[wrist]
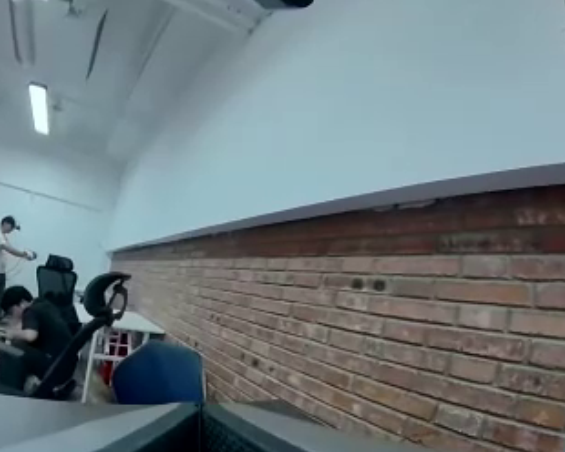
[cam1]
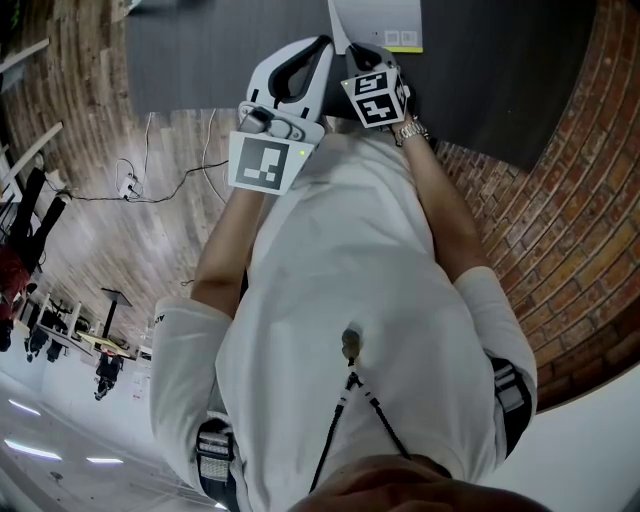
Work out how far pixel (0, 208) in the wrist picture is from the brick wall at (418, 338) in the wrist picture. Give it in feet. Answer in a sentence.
I get 18.2 feet.

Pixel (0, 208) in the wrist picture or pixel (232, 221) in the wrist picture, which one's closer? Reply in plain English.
Pixel (232, 221) in the wrist picture, by the look of it.

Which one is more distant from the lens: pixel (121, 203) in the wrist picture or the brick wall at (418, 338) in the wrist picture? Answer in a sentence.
Pixel (121, 203) in the wrist picture is the more distant one.

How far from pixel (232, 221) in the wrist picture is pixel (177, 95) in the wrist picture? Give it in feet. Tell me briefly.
~8.0 feet

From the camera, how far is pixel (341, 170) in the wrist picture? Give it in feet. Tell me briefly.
3.0 feet or so.

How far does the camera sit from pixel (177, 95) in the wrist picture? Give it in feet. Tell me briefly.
Roughly 9.7 feet from the viewpoint.

